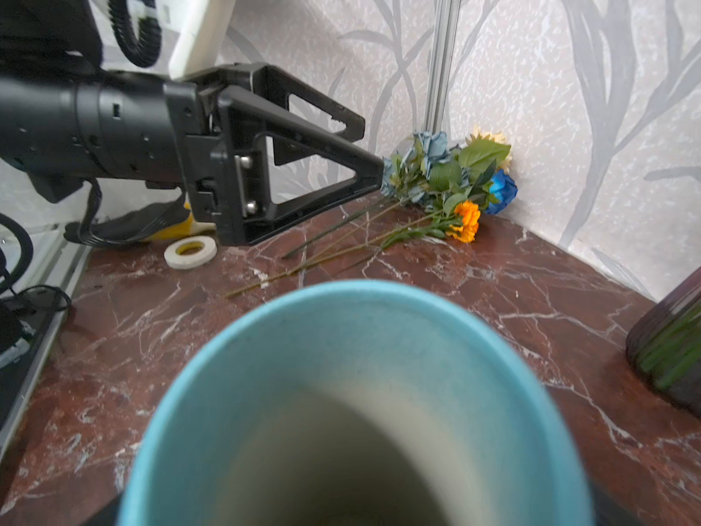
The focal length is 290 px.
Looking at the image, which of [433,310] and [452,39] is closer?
[433,310]

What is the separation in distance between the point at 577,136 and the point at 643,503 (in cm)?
46.5

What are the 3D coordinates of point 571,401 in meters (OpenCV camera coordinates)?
(0.215, 0.126, 0.280)

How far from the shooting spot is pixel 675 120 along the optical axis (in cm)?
36.5

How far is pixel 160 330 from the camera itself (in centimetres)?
35.7

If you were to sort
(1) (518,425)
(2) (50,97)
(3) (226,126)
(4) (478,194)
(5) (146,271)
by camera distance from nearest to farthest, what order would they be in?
(1) (518,425), (3) (226,126), (2) (50,97), (5) (146,271), (4) (478,194)

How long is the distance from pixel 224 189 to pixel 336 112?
12.7 centimetres

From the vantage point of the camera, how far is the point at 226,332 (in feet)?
0.216

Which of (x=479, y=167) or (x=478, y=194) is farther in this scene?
(x=479, y=167)

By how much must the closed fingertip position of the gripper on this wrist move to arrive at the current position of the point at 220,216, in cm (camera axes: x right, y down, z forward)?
(-6.4, -7.2, 5.1)

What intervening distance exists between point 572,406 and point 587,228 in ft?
1.087

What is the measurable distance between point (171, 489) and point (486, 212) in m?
0.572

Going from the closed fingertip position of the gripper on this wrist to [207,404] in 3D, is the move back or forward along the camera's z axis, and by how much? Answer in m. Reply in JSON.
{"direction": "back", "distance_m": 0.031}

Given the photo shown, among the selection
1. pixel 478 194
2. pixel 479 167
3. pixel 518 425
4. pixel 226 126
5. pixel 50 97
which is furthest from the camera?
pixel 479 167

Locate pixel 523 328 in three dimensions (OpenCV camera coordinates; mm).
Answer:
(211, 75, 352)

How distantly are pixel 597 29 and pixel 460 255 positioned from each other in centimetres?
35.7

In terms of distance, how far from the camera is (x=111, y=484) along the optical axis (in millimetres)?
234

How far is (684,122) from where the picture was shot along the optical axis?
359 millimetres

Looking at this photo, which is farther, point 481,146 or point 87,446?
point 481,146

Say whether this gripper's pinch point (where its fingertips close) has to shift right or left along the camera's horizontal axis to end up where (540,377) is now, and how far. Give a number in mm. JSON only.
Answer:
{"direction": "right", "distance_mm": 197}

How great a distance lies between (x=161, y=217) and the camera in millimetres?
481

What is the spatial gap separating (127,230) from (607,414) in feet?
2.095

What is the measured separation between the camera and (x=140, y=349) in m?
0.336

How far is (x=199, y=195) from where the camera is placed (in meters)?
0.154

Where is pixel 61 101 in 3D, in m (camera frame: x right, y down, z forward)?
(-0.148, -0.078, 0.157)

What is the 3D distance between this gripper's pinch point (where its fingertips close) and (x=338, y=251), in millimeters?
399

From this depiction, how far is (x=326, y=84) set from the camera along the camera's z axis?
2.041ft
